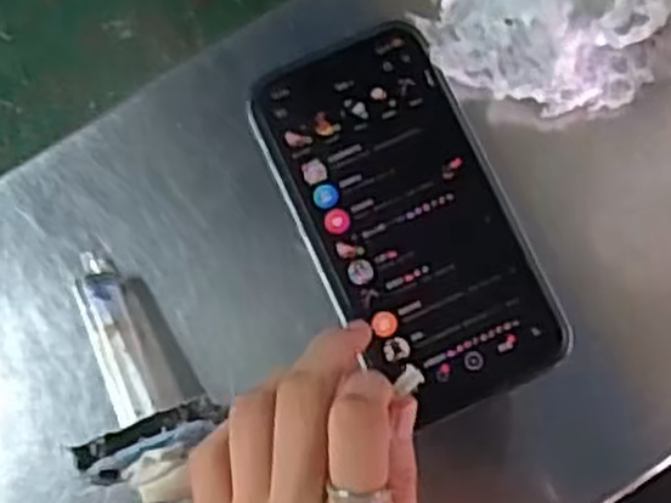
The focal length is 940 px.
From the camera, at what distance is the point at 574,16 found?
1.168 ft

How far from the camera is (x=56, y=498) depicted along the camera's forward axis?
362 millimetres

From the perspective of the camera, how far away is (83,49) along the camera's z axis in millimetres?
424

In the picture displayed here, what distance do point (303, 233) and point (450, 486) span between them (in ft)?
1.313

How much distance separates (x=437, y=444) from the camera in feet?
2.307

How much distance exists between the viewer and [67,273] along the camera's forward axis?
0.374 metres

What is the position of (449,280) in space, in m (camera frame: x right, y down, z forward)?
(0.044, 0.011, 0.352)

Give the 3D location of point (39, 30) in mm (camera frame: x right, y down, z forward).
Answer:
(-128, -96, 429)

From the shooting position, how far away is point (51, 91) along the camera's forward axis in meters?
0.423

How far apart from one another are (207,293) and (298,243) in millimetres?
41

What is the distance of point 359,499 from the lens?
0.937ft

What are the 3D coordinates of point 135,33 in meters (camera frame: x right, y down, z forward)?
(-0.086, -0.095, 0.423)

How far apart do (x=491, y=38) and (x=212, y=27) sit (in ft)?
0.415

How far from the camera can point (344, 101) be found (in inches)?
14.52

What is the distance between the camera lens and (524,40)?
365 millimetres
